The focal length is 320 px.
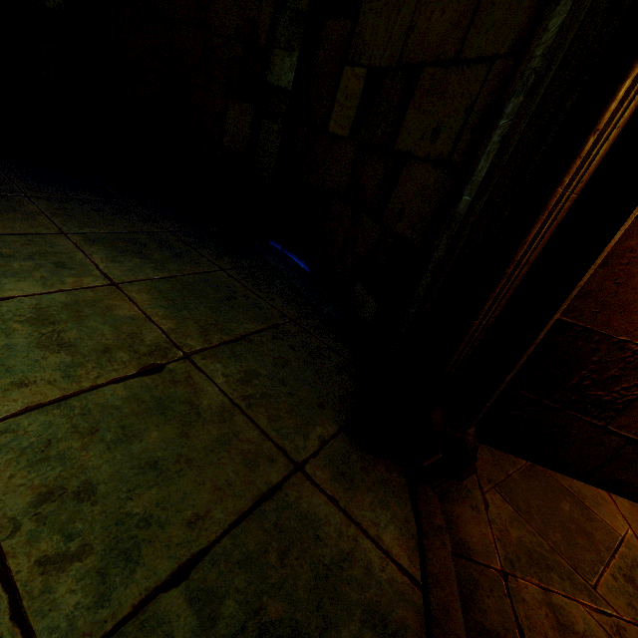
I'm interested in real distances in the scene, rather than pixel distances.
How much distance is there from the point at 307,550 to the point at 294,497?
0.24 meters

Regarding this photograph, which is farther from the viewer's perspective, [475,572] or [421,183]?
[421,183]

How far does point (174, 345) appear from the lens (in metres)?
2.34

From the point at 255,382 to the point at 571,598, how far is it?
214 centimetres

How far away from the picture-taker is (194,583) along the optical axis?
1236mm

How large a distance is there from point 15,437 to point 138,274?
1.83m

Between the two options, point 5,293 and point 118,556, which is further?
point 5,293

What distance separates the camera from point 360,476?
1.86 metres

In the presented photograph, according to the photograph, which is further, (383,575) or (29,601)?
(383,575)

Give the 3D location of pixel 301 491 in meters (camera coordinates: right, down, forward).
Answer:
(-0.09, 0.91, 1.68)

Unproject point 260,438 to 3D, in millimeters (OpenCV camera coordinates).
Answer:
(-344, 703, 1883)

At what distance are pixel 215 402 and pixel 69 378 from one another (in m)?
0.83

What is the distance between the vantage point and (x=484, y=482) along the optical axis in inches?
86.0

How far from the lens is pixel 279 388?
228cm

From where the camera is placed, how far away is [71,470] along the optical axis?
4.74 feet

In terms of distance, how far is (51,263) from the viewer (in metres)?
2.75

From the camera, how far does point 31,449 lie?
57.8 inches

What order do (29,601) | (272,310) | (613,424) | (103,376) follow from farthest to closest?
(272,310) > (613,424) > (103,376) > (29,601)

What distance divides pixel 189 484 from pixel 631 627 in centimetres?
238

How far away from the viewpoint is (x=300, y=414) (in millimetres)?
2133

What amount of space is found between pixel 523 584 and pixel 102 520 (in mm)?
2080

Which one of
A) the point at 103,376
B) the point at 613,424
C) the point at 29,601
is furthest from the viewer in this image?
the point at 613,424

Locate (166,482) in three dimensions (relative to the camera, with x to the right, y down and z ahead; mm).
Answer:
(-723, 780, 1518)
